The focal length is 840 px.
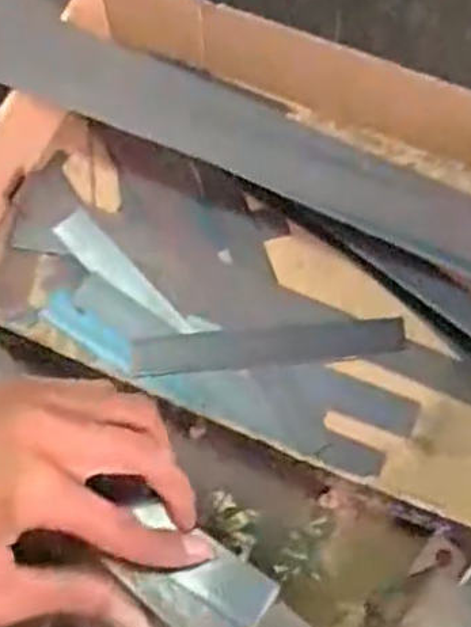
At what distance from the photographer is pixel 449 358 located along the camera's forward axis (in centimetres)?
50.1

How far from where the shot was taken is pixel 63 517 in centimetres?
31.6

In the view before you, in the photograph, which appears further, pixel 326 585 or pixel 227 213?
pixel 227 213

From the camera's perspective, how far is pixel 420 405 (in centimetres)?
49.8

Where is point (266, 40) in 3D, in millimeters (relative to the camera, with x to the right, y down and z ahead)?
(20, -170, 516)

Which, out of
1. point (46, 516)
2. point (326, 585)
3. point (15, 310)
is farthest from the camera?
point (15, 310)

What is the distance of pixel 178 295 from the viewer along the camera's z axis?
1.744ft

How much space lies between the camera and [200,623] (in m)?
0.357

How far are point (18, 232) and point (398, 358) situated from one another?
251mm

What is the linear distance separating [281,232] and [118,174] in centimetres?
11.6

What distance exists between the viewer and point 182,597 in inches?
14.29

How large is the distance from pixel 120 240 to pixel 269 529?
0.662ft

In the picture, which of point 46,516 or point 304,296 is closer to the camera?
point 46,516

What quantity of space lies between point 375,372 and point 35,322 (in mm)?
208

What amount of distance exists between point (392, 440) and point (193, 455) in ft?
0.382

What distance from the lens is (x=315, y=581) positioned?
47.3 centimetres

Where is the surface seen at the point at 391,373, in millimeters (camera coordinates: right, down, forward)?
(94, 36, 503)

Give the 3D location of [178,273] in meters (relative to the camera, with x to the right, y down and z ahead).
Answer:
(-0.036, -0.026, 0.535)

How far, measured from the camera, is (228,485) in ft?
1.604

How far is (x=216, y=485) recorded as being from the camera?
0.489 m

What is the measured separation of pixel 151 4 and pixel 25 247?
0.569 ft

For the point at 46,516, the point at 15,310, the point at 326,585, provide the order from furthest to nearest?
1. the point at 15,310
2. the point at 326,585
3. the point at 46,516

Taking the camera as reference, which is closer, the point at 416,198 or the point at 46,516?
the point at 46,516
